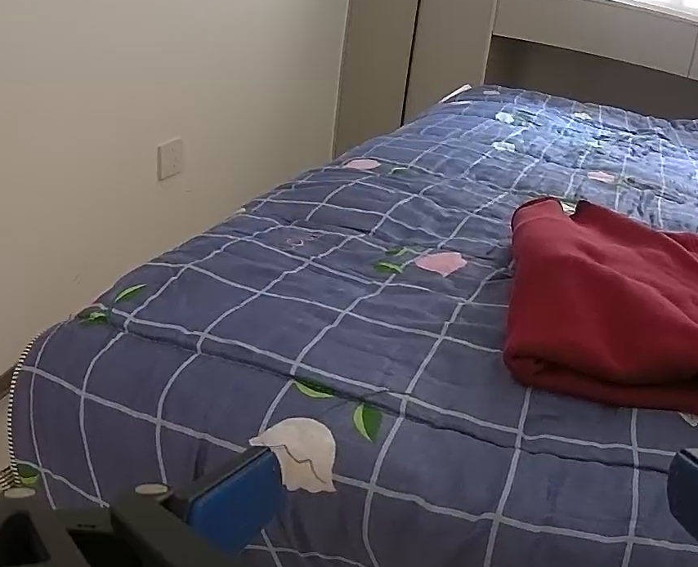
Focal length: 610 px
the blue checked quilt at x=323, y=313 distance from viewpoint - 0.419 m
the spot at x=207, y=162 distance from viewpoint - 1.616 m
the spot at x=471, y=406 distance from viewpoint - 0.335 m
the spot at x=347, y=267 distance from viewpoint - 0.496 m
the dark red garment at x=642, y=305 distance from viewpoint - 0.353 m
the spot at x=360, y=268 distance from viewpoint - 0.494 m
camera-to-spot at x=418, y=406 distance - 0.334 m
